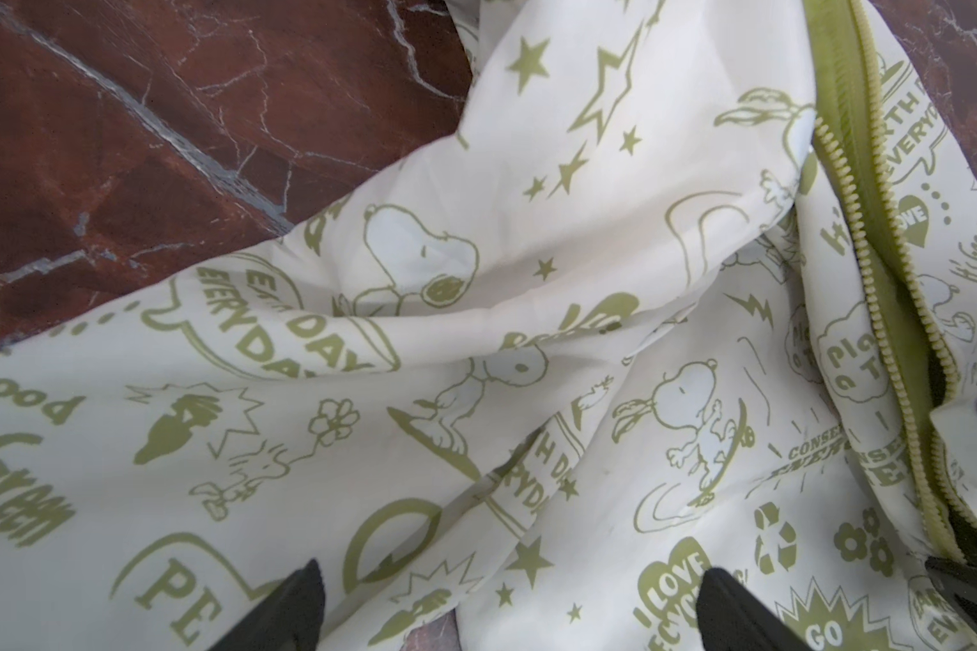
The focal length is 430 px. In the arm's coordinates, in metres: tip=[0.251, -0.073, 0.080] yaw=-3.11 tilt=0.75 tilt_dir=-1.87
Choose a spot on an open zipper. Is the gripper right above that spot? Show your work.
Open zipper: pixel (866, 266)
Going straight down, the gripper lands at: (473, 565)
Offset right in the image ≈ 0.156 m
Offset up in the image ≈ 0.098 m
Image right, in the arm's axes = (cos(yaw), sin(yaw)) = (cos(-3.11), sin(-3.11)) = (-1.000, -0.032)
Image up, in the arm's axes = (-sin(yaw), cos(yaw)) = (0.032, -1.000)
Move = offset right * image right + offset up * image up = 0.156 * (-1.000, -0.032) + 0.098 * (0.032, -1.000) = (-0.153, -0.103) m
New position = tip + move = (0.251, -0.073) + (-0.153, -0.103) = (0.098, -0.176) m
Distance to move = sqrt((-0.153)^2 + (-0.103)^2) = 0.184 m
Lined up (within 0.02 m)? 0.184 >= 0.02, so no
